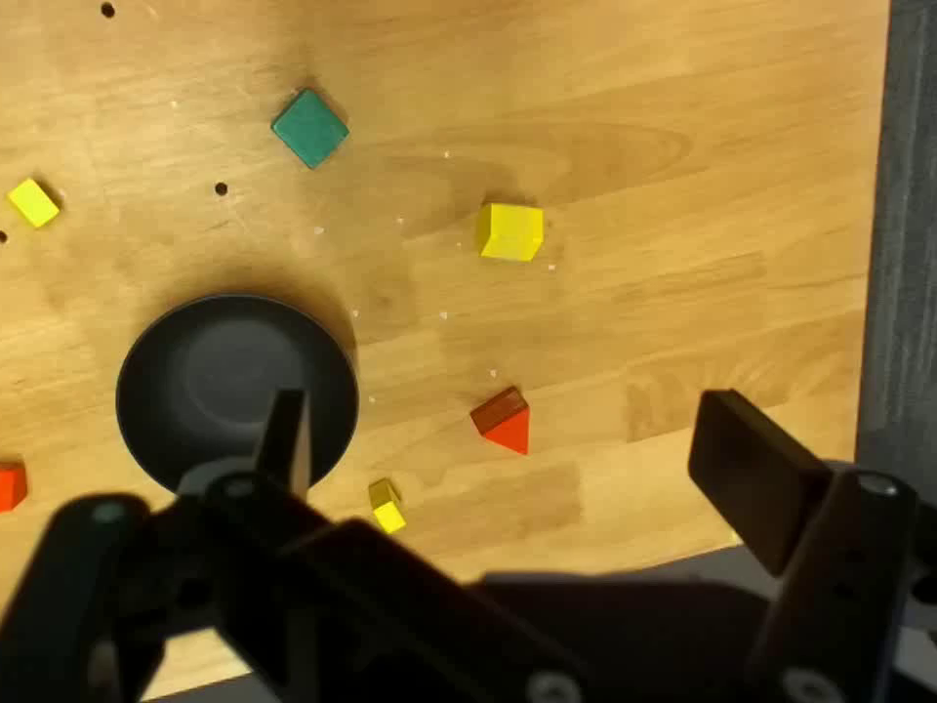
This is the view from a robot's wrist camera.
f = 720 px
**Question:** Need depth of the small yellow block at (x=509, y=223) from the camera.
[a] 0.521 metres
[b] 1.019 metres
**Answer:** [a] 0.521 metres

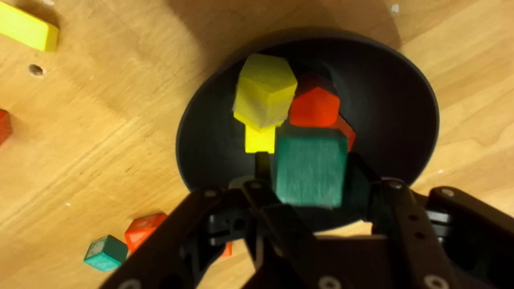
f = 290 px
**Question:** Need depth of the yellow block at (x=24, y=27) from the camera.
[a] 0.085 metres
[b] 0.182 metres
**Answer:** [b] 0.182 metres

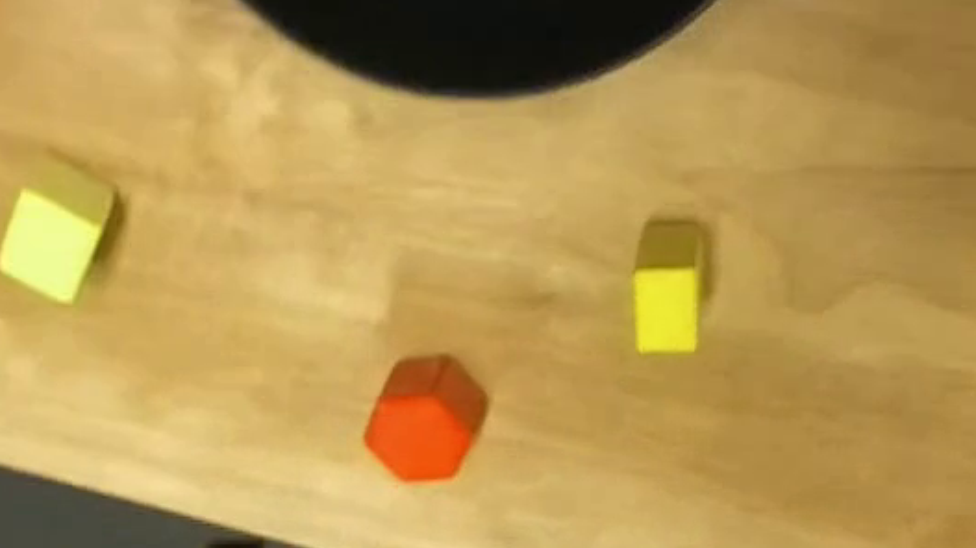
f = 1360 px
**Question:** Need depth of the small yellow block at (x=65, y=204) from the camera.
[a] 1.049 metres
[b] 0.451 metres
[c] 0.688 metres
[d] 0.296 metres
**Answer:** [b] 0.451 metres

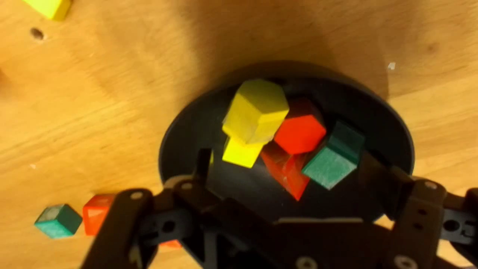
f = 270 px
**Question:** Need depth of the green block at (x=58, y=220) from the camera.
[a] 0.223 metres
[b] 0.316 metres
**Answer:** [b] 0.316 metres

